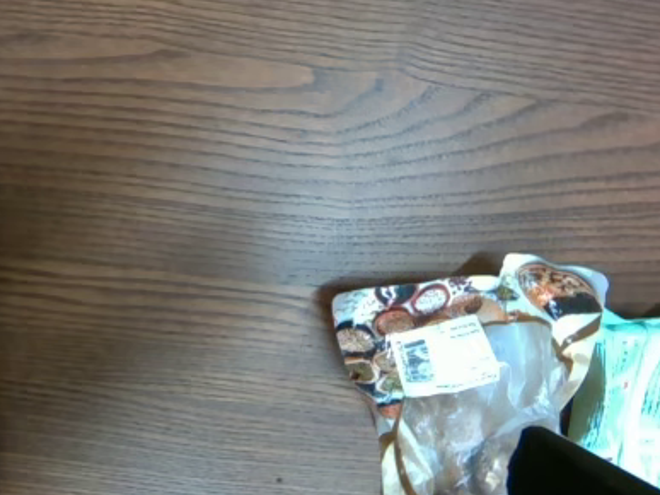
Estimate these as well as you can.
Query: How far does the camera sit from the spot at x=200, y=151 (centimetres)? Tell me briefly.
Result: I'd estimate 30.4 centimeters.
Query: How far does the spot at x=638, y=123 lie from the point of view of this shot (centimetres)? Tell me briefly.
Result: Roughly 35.5 centimeters from the viewpoint.
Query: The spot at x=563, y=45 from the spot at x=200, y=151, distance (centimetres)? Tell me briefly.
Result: ~21.8 centimeters
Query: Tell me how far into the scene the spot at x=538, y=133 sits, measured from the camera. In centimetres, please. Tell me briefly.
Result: 34.3 centimeters, roughly.
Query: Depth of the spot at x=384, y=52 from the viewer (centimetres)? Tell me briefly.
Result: Estimated at 32.1 centimeters.
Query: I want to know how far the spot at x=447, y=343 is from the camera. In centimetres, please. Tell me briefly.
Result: Somewhere near 29.9 centimeters.
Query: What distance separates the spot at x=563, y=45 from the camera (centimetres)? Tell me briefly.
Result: Somewhere near 34.2 centimeters.
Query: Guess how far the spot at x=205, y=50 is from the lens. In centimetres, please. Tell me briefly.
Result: It's about 30.1 centimeters away.
